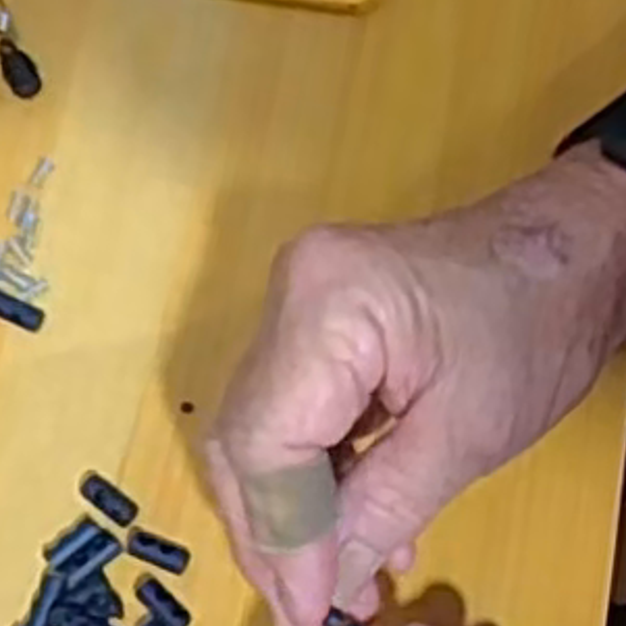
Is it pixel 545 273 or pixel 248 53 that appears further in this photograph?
pixel 248 53

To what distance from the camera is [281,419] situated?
0.996ft

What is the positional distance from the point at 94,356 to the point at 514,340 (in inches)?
6.65

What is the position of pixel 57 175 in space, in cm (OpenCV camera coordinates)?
(-8.7, -4.7, 45.6)

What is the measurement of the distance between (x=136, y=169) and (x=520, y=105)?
0.447 feet

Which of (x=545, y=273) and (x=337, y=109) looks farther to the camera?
(x=337, y=109)

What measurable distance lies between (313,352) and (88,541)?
0.14 meters

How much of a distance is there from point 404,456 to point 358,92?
18.3cm

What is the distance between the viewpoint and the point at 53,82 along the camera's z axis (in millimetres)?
467

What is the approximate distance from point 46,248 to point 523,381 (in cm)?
19.6

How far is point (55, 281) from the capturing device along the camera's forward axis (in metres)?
0.44

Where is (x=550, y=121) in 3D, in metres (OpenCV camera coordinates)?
(0.084, -0.068, 0.460)

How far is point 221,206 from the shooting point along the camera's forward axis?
449 millimetres

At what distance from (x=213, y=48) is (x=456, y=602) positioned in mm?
211

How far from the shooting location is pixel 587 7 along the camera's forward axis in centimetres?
46.8

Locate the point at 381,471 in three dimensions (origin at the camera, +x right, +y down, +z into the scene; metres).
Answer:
(0.017, 0.039, 0.322)

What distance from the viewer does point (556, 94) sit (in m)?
0.46

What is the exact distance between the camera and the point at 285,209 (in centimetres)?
44.9

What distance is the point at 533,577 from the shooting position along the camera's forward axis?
1.300 feet

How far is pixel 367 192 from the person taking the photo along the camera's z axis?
0.46m
